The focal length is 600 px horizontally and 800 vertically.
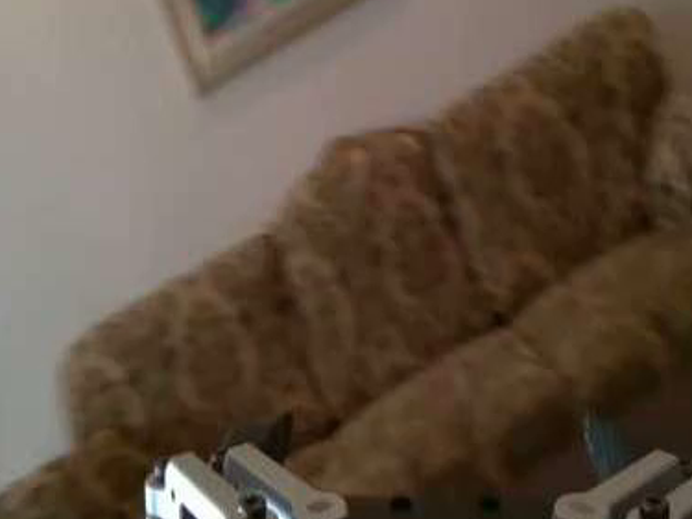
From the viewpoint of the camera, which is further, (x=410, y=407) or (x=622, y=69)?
(x=622, y=69)

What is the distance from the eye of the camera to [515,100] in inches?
69.51

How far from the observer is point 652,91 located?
171.6 cm

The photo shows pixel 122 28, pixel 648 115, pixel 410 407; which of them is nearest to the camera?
pixel 410 407

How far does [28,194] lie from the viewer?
2.132 meters

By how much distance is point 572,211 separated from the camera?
1697 millimetres

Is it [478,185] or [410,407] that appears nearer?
[410,407]

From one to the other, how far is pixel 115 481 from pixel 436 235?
983mm

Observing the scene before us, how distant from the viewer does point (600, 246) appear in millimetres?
1681

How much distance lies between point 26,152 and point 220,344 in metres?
0.903

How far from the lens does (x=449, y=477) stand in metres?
1.161

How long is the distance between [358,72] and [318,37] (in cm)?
16.9

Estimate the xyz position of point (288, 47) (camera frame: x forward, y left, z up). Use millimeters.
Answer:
(2093, 195, 554)

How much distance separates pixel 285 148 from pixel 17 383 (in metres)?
1.093

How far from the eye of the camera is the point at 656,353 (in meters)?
1.136

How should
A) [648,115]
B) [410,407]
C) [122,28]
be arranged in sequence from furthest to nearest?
1. [122,28]
2. [648,115]
3. [410,407]

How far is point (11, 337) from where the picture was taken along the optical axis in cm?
215.4

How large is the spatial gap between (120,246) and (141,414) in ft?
1.684

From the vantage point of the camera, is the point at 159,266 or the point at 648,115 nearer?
the point at 648,115

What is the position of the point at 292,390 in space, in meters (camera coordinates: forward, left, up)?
(1.776, 0.151, -0.284)

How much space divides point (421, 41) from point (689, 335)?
1.229 m

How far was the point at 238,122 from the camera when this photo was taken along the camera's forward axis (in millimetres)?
2100

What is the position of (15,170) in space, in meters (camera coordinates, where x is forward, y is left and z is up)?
(2.130, 1.115, 0.228)
